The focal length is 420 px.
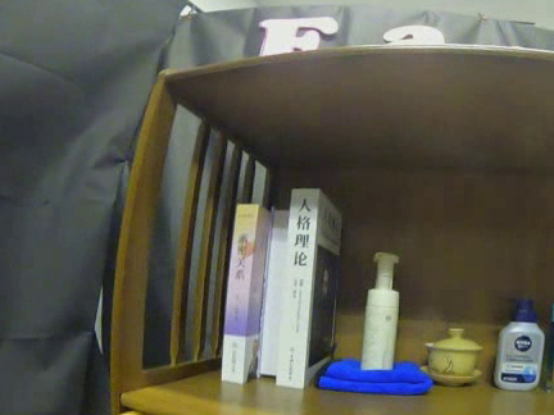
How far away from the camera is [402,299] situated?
0.607 metres

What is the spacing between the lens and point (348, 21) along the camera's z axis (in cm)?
140.6

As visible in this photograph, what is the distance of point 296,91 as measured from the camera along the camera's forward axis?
470mm

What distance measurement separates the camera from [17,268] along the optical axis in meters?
0.803

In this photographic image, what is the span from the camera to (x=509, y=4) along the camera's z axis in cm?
161.9

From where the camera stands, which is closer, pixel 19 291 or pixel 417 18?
pixel 19 291

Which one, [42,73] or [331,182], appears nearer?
[331,182]

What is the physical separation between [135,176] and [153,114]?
8.2cm

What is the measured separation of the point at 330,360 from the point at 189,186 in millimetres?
336

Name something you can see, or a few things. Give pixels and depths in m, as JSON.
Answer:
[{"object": "saucer", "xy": [454, 379], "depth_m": 0.454}, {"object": "white pump bottle", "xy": [381, 314], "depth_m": 0.507}, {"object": "countertop stand books", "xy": [289, 286], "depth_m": 0.478}, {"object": "folded blue cloth", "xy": [376, 378], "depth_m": 0.428}]

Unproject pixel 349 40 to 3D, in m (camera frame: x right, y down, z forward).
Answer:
(0.226, -0.690, 1.365)

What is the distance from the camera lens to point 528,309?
459 millimetres

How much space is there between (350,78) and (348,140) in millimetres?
172

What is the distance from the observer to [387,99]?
0.460 meters

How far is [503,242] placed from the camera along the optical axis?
1.907 ft

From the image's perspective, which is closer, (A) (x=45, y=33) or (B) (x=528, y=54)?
(B) (x=528, y=54)

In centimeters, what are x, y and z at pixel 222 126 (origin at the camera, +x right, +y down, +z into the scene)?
(-7.6, -13.1, 57.1)

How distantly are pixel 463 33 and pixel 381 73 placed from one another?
4.040 feet
